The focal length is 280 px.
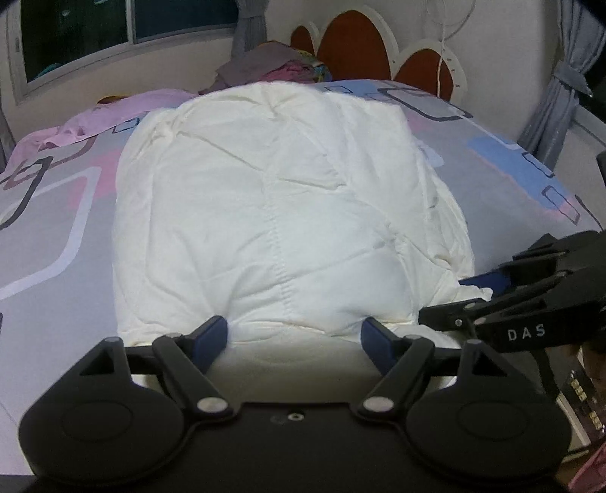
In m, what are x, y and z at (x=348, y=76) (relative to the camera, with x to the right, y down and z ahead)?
(0.267, -0.984, 1.296)

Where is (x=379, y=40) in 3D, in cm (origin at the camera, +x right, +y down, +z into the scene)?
(38.6, -104.0, 102.6)

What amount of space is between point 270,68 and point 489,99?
3.460 feet

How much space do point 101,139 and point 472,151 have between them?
72.9 centimetres

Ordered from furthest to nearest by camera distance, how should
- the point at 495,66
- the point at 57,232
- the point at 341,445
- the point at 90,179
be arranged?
1. the point at 495,66
2. the point at 90,179
3. the point at 57,232
4. the point at 341,445

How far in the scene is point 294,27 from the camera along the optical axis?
1494 millimetres

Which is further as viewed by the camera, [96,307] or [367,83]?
[367,83]

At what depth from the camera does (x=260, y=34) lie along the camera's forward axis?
1.452 meters

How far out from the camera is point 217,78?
146.3 centimetres

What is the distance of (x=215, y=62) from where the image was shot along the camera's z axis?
149.7 cm

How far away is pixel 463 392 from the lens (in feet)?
0.192

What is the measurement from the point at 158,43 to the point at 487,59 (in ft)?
5.852

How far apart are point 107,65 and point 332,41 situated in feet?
4.514

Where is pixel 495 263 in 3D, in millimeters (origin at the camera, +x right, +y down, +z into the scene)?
(202, 6, 241)

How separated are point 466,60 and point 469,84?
0.105 m

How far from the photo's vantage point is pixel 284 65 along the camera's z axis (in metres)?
1.215

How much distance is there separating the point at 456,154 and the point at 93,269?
0.552 metres

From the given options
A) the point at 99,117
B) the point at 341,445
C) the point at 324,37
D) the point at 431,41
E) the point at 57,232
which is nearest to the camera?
the point at 341,445

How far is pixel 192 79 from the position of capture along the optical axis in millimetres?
1495

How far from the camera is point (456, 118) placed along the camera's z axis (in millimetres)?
591

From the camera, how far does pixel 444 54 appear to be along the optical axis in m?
0.808

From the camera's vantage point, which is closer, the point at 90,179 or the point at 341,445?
the point at 341,445

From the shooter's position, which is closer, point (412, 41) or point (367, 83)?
point (367, 83)
